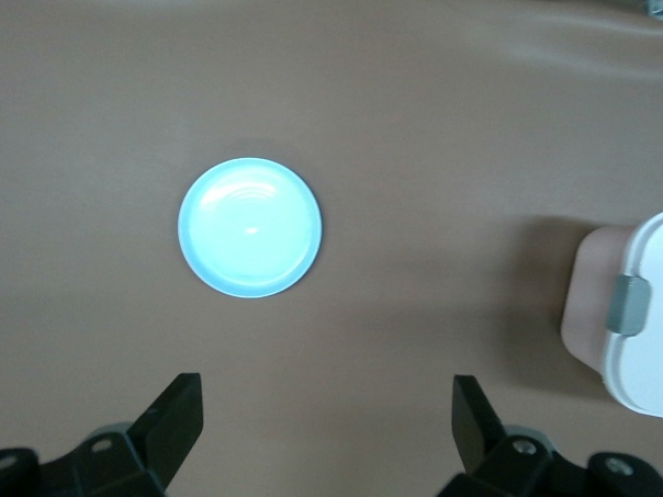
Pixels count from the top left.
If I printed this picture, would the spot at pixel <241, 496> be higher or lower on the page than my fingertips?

lower

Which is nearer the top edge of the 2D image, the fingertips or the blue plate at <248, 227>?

the blue plate at <248, 227>

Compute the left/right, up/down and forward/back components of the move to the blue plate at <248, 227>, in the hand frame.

132 millimetres left, 41 millimetres up, 415 millimetres forward

